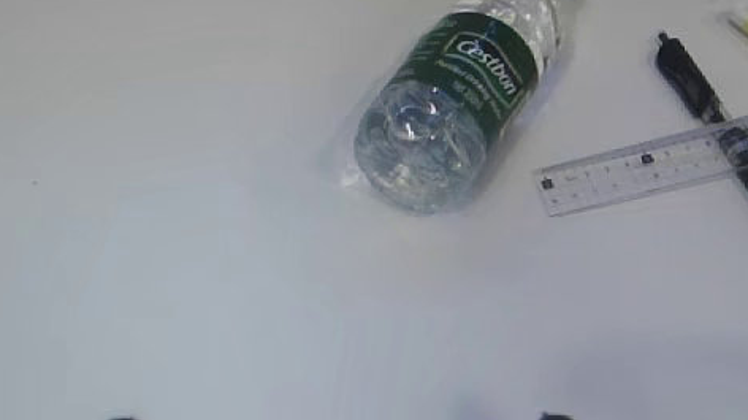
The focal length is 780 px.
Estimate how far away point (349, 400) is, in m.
0.345
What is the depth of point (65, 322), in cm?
37.4
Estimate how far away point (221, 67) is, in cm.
45.3
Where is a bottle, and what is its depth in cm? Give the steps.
Pixel: (463, 80)
Edge pixels: (420, 39), (527, 107)
Span in pixels = sqrt((527 - 420)^2 + (107 - 39)^2) = 127 px
Real span ≈ 6.3 cm
Depth = focal length * real span / span in pixels = 780 * 6.3 / 127 = 38.7 cm
